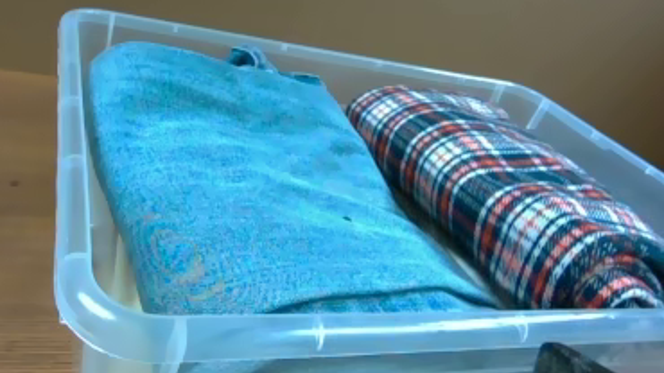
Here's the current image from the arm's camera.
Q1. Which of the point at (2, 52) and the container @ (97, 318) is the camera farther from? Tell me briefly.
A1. I'd go with the point at (2, 52).

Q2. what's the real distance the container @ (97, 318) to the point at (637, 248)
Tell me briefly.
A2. Around 9.6 in, point to point.

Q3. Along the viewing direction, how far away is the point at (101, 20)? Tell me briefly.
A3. Approximately 13.7 in.

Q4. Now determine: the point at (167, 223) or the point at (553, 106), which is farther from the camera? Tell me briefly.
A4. The point at (553, 106) is further.

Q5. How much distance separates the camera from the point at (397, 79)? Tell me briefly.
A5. It's 18.0 in away.

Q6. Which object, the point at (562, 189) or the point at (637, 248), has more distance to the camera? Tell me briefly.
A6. Probably the point at (562, 189).

